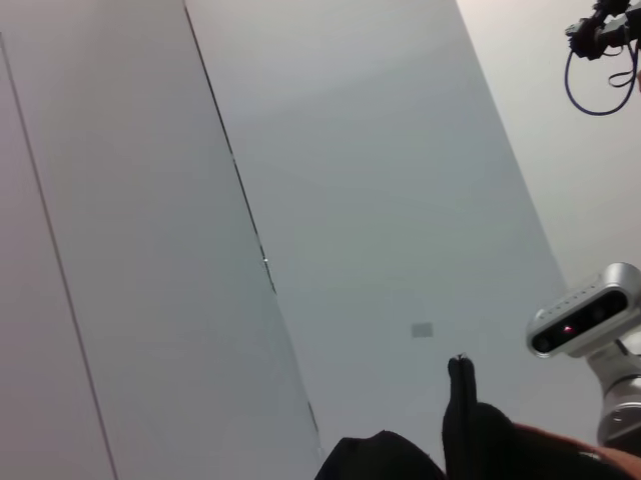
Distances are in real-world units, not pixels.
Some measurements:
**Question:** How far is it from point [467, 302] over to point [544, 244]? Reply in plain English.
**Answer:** About 0.132m.

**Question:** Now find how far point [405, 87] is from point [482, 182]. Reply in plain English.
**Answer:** About 0.187m, straight-line.

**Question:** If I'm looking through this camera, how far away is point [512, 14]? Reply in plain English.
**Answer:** 1.440m from the camera.

